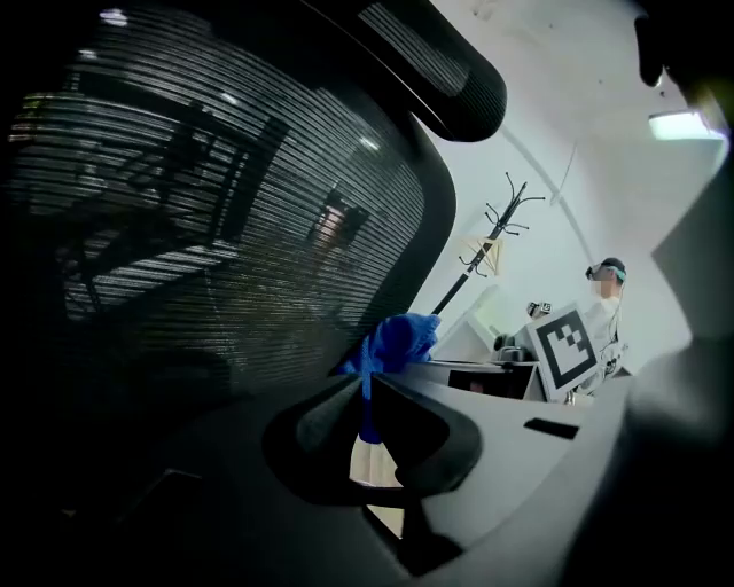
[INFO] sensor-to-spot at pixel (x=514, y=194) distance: 844 millimeters
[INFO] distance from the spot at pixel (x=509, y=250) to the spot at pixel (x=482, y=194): 496 millimeters
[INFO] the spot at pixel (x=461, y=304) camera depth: 1329 millimeters
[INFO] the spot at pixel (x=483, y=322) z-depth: 1276 millimeters
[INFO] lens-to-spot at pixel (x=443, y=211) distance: 209 millimeters
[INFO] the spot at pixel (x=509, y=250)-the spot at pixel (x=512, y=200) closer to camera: the spot at pixel (x=512, y=200)
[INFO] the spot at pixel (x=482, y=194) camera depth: 1046 millimeters
